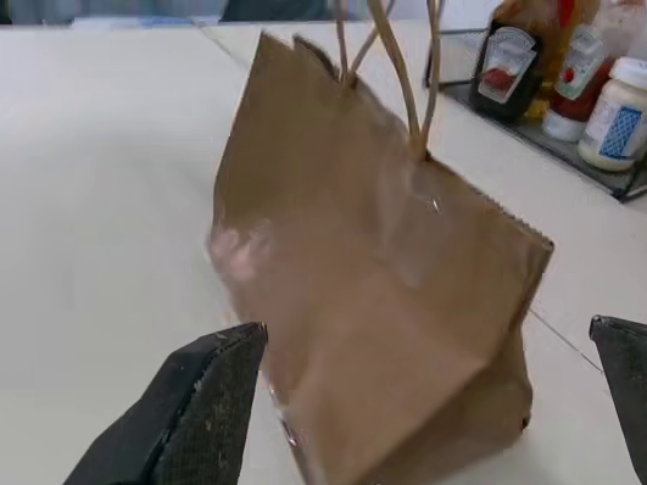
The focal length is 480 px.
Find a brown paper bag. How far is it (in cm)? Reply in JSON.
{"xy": [390, 280], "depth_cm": 19.7}
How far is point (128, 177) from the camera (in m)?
0.36
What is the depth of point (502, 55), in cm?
54.1
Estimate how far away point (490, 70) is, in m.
0.56
